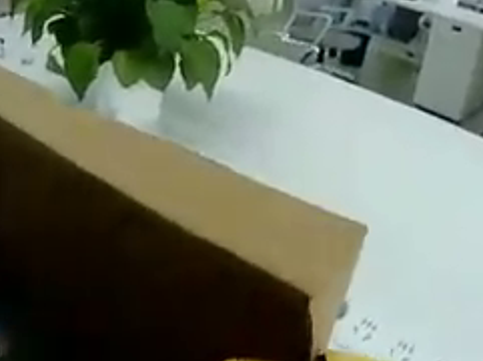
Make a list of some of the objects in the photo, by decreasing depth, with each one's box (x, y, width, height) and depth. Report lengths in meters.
- white office chair: [317, 28, 48, 54]; 3.009 m
- white office chair: [277, 12, 58, 52]; 2.978 m

